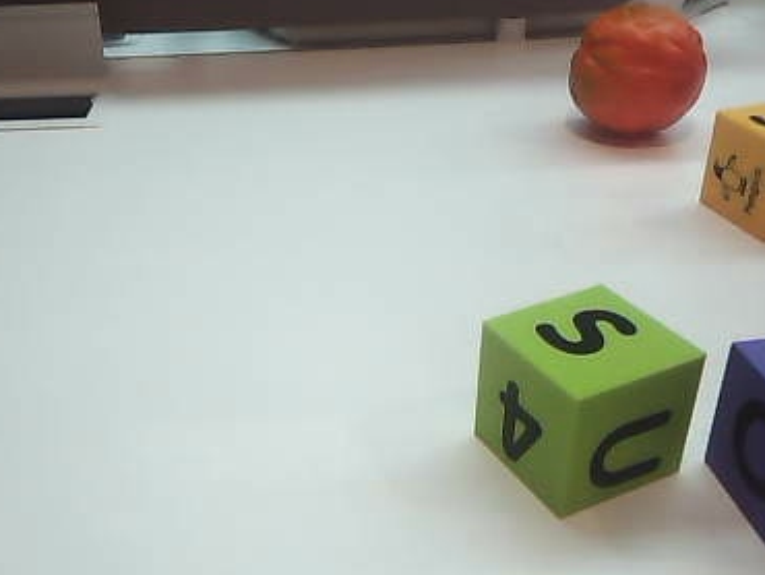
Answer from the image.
Between the green block and the orange ball, what's closest to the camera?
Answer: green block
Compared to 4 cm, is the green block wider? Reply YES or NO.
Answer: YES
Length of the straight line joining the orange ball located at column 639, row 61 and the green block located at column 588, row 383 in cm?
Answer: 31.4
